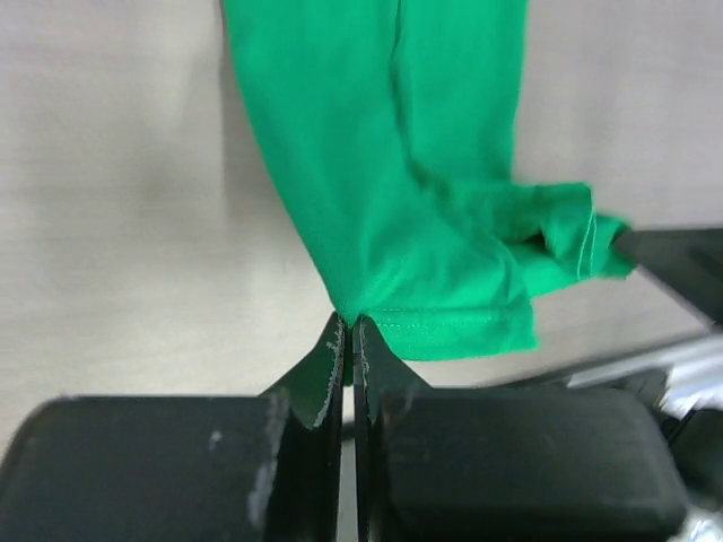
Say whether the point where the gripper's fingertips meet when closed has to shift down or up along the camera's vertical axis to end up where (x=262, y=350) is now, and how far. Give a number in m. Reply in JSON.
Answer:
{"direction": "down", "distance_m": 0.032}

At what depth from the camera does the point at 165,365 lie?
26.1cm

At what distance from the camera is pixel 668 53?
1.333ft

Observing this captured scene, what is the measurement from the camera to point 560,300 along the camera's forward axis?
0.41 m

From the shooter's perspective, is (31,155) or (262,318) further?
(262,318)

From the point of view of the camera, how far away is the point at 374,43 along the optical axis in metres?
0.27

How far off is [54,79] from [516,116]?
0.981 ft

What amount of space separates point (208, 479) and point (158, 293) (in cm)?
24.6

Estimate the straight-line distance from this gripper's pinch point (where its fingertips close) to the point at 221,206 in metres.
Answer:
0.15

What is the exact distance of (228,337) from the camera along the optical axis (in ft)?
0.90

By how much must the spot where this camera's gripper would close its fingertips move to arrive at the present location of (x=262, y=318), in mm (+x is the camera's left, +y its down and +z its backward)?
(60, 11, -133)

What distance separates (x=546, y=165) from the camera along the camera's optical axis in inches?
14.38

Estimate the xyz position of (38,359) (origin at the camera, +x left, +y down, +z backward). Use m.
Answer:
(0.171, 0.046, -0.232)

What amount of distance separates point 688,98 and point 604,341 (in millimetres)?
254

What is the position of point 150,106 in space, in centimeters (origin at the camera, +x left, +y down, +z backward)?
(11.2, -8.8, -23.3)

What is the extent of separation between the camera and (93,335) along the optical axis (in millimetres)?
241

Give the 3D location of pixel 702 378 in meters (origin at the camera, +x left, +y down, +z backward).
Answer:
(-0.422, 0.131, -0.545)

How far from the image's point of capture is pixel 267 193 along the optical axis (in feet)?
0.88

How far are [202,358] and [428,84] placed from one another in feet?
0.75

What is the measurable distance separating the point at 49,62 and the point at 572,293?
1.366 feet

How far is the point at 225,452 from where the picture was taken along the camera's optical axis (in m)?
0.03

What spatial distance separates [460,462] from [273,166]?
244mm

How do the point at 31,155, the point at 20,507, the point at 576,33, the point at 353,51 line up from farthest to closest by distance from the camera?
the point at 576,33
the point at 353,51
the point at 31,155
the point at 20,507

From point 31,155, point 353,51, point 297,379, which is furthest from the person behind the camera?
point 353,51

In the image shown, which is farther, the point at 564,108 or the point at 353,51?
the point at 564,108

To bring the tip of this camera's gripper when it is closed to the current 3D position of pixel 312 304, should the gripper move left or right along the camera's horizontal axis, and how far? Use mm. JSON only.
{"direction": "left", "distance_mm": 30}
